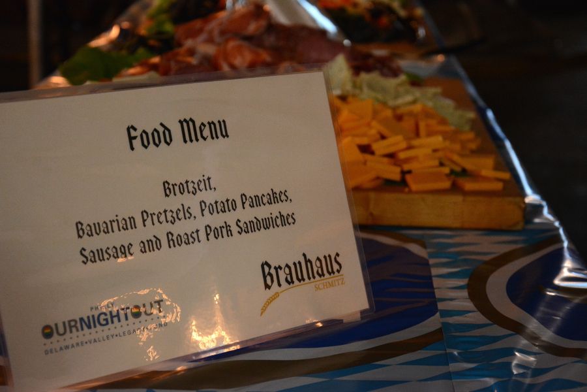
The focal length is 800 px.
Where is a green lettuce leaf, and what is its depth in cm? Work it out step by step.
Location: (98, 64)
Edges: (59, 71), (152, 54)
Span in the image = √((152 − 59)² + (71 − 54)²) = 95 px
Real span ≈ 13.0 cm
Distance from the camera = focal length × real span / span in the image = 800 × 13.0 / 95 = 109.5 cm
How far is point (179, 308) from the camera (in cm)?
67.7
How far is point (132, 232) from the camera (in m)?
0.673
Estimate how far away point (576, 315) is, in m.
0.743
